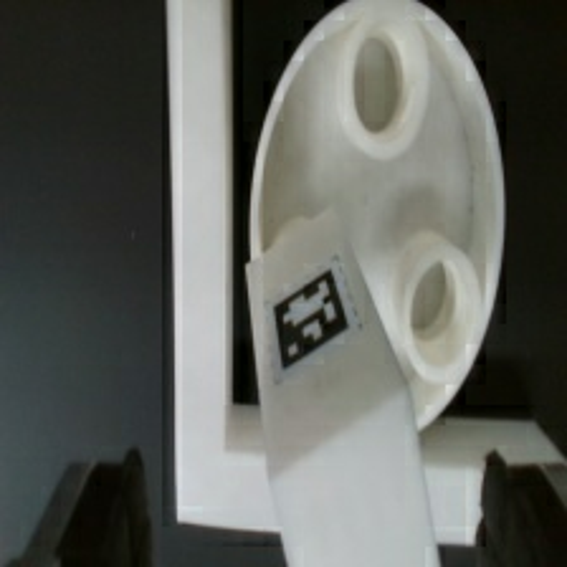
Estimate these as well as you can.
Operator: Looking at this photo, what's the depth of the spot at pixel [305, 292] in centimeters?
Robot: 12.6
Operator: Would you say the spot at pixel [530, 120] sits under 50 cm away from the camera? Write 1 for yes and 0 for no.
Robot: 1
Operator: Work out how far the spot at pixel [391, 102] is from the camera's viewpoint. Give it in centimeters.
Robot: 17.4
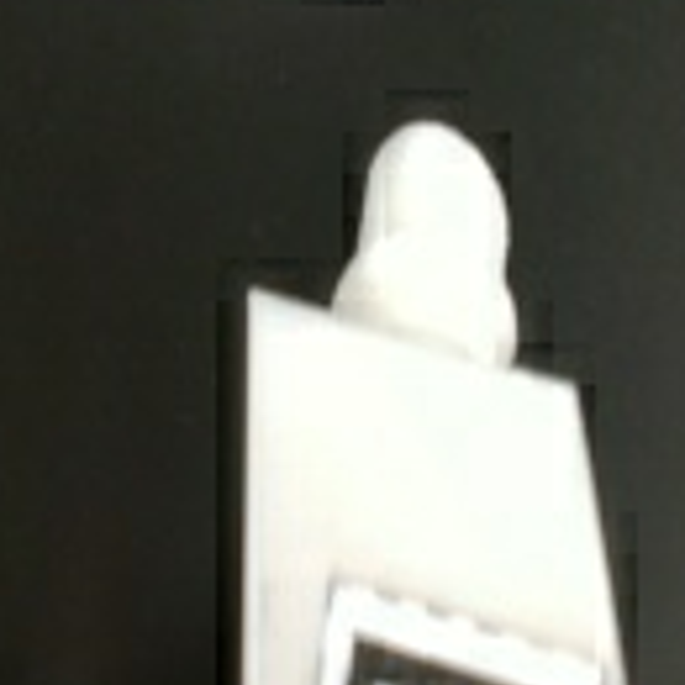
Operator: Looking at this photo, what's the depth of the spot at pixel [634, 629] in centimeters?
Robot: 11.6
Operator: Would you say the spot at pixel [661, 461] sits under 20 cm away from the camera? Write 1 for yes and 0 for no.
Robot: 1
Operator: Work out how far the spot at pixel [118, 324] is from the camera's viewpoint. Give it in centimeters.
Robot: 13.6
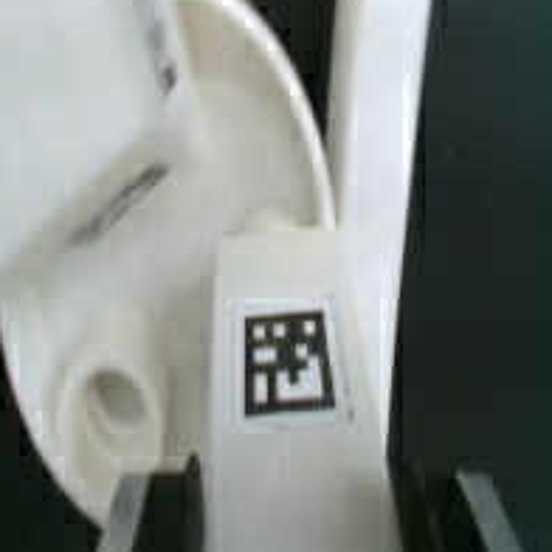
Operator: Looking at this photo, what's the depth of the spot at pixel [392, 122] in centimeters?
Robot: 13.3
Operator: Would you say the spot at pixel [392, 204] sits under 7 cm away from the camera? Write 1 for yes and 0 for no.
Robot: 0
Operator: Work out how far the spot at pixel [294, 173] is from the camera's viewpoint. Give it in centimeters.
Robot: 15.7
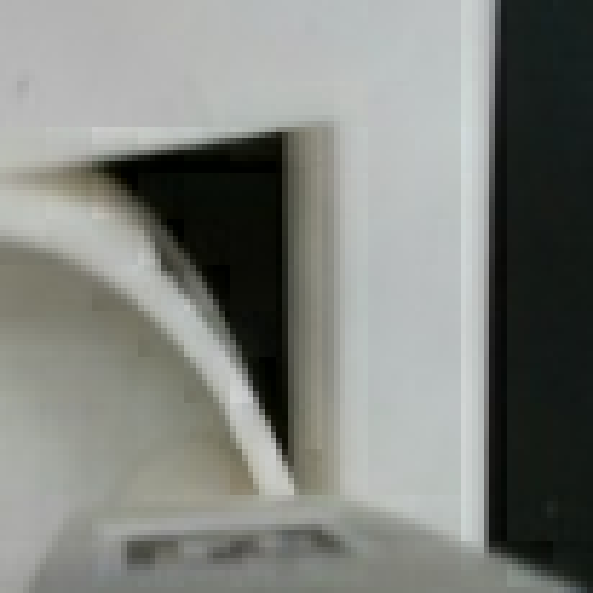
Operator: Looking at this photo, what's the depth of the spot at pixel [423, 359] in centimeters?
Robot: 12.2
Operator: Would you say the spot at pixel [555, 411] sits under 30 cm away from the camera? Write 1 for yes and 0 for no.
Robot: 1
Operator: Work out how far the spot at pixel [388, 31] is from the camera's viewpoint. Give it in centimeters.
Robot: 11.5
